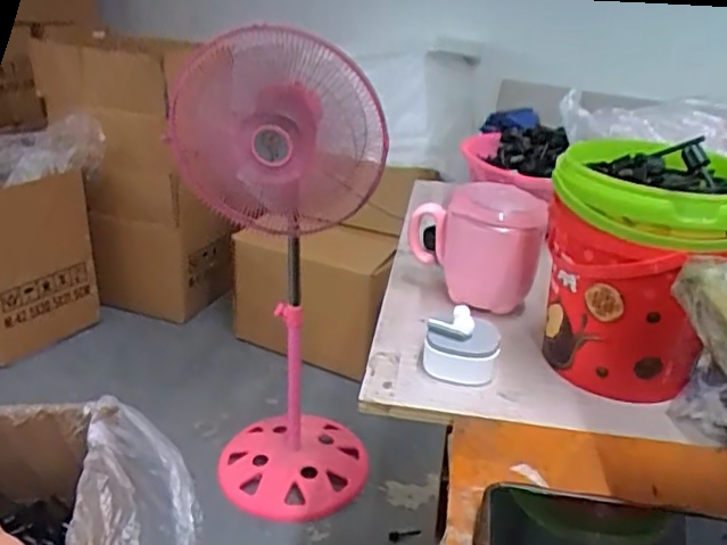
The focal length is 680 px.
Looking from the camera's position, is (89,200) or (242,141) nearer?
(242,141)

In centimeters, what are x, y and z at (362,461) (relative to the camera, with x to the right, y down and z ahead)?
(-0.2, 39.1, 140.0)

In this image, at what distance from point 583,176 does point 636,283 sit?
7.7cm

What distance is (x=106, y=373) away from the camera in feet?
5.832

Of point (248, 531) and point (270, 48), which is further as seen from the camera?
point (248, 531)

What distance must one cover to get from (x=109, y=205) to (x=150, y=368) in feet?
1.487

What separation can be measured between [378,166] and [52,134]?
1107mm

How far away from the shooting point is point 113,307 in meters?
1.931

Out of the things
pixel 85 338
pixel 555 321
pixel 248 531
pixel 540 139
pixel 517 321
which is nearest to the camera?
pixel 555 321

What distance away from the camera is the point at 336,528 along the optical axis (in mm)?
1276

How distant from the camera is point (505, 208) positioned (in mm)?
533

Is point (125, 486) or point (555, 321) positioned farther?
point (125, 486)

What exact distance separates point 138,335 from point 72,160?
0.499m

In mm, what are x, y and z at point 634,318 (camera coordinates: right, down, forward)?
(175, 29, 437)

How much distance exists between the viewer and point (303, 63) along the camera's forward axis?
98.9 cm

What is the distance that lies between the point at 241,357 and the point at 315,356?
220 millimetres

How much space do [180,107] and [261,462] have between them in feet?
2.366

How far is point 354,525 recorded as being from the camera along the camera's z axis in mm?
1284

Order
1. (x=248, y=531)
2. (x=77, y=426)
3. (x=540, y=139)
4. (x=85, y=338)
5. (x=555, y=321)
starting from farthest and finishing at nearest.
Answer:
(x=85, y=338) > (x=248, y=531) > (x=77, y=426) > (x=540, y=139) > (x=555, y=321)

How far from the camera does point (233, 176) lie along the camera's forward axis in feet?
3.423

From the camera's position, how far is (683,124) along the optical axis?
1.841 feet

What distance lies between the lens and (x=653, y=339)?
44.6cm

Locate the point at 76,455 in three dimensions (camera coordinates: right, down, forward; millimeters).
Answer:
(-357, 228, 842)
